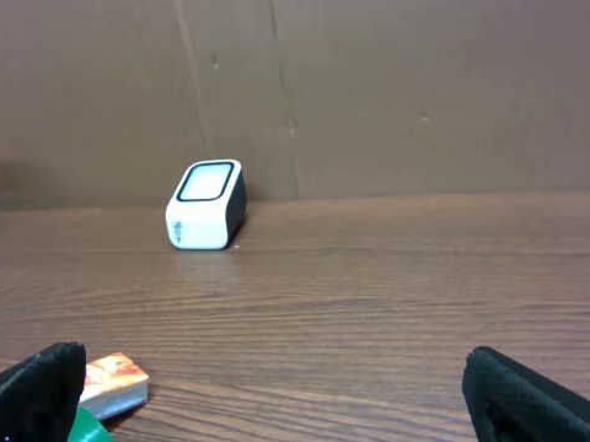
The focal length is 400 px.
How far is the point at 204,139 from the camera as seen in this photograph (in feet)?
2.119

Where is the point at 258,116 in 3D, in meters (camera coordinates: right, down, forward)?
(-0.056, -0.161, 0.609)

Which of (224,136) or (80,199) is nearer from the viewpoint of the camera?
(224,136)

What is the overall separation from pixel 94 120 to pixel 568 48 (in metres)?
0.704

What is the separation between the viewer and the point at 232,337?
378 millimetres

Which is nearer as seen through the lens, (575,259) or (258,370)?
(258,370)

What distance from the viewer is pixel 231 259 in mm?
508

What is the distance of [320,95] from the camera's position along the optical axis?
576 millimetres

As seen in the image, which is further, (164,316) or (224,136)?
(224,136)

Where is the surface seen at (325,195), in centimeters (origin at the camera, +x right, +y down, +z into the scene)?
(4.7, -4.0, 64.5)

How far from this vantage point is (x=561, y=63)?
49.8 cm

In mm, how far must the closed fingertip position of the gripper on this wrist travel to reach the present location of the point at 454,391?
252

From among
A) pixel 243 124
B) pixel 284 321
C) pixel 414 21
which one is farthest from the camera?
pixel 243 124

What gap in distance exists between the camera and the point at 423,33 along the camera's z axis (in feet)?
1.685

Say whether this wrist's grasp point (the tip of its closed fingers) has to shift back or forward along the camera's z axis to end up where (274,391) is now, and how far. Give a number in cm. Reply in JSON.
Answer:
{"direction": "forward", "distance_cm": 22.1}

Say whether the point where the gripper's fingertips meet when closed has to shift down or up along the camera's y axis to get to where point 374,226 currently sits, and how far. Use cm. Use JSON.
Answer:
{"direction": "up", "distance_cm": 2.7}

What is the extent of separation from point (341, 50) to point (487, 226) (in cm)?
29.8

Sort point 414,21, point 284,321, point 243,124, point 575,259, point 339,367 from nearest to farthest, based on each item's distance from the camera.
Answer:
point 339,367 → point 284,321 → point 575,259 → point 414,21 → point 243,124

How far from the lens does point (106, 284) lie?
1.618 ft

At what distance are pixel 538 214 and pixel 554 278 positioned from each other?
0.463 feet

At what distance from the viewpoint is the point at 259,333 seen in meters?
0.379

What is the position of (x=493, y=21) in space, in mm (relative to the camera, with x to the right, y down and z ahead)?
(241, -243, 492)

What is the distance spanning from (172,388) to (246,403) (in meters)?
0.068

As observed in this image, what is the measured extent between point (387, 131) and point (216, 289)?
0.328m

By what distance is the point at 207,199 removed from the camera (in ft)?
1.738

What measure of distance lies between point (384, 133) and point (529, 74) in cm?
18.9

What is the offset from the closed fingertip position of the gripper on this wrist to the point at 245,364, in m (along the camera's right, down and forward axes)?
(-0.039, 0.090, 0.250)
